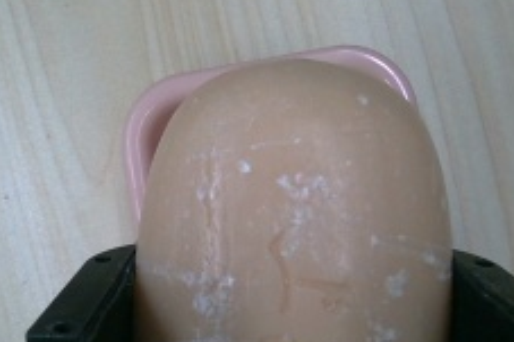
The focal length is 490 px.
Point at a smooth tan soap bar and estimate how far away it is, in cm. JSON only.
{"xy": [293, 295], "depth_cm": 6.9}
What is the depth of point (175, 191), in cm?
7.5
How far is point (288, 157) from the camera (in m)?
0.069
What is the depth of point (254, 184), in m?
0.070
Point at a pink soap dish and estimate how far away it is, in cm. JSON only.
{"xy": [159, 100], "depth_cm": 13.9}
